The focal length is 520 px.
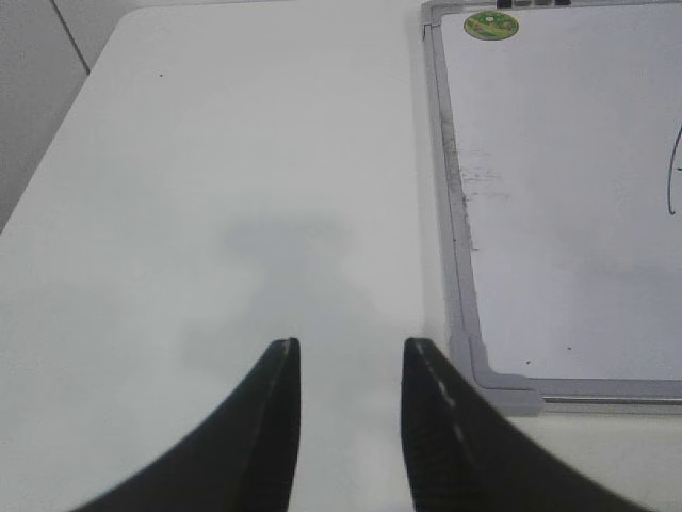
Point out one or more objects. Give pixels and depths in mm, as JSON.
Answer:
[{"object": "sticker", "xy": [490, 24], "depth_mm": 553}, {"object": "pale tabletop", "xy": [214, 160], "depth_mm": 470}]

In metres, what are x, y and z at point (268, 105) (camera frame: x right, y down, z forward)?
(-0.072, -0.131, 0.514)

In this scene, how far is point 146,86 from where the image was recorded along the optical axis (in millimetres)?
546

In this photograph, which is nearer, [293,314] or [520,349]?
[520,349]

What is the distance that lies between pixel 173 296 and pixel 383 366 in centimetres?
16.0

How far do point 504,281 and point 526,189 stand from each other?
0.294 ft

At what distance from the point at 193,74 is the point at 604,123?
1.316 ft

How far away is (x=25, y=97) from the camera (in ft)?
2.081

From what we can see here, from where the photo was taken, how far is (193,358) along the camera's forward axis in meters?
0.348

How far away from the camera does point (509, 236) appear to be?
38.2 cm

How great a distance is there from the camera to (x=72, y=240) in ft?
1.381

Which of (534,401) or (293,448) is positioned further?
(534,401)

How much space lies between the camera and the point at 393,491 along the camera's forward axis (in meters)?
0.288

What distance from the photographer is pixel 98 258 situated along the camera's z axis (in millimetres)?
407

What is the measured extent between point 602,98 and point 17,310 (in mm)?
504

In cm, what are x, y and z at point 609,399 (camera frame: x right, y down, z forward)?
(15.4, 9.2, 30.4)

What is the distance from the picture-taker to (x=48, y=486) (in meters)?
0.302

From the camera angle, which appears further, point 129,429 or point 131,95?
point 131,95
